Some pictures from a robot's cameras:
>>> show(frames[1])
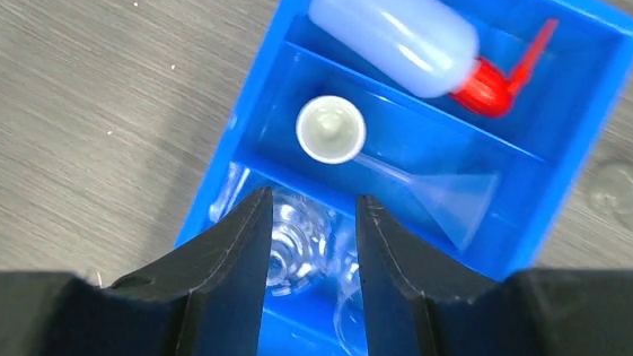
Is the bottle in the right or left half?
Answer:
right
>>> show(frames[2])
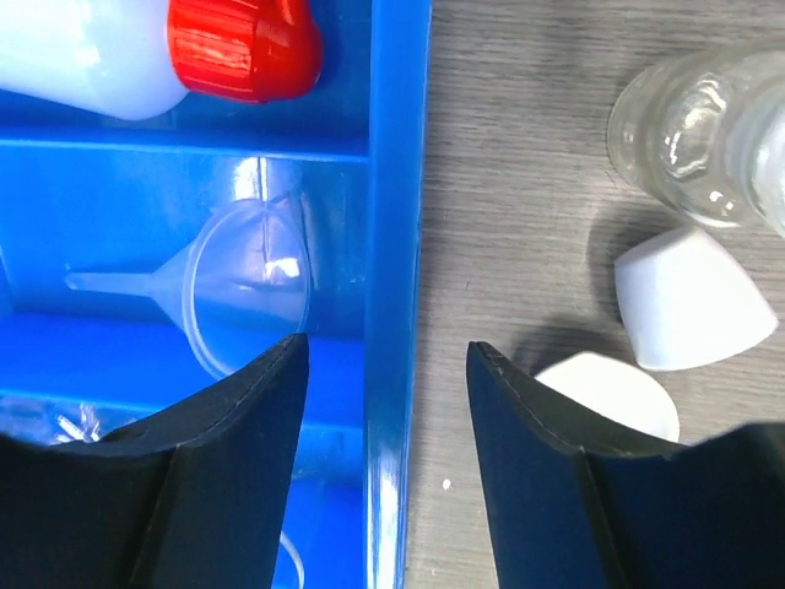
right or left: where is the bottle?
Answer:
right
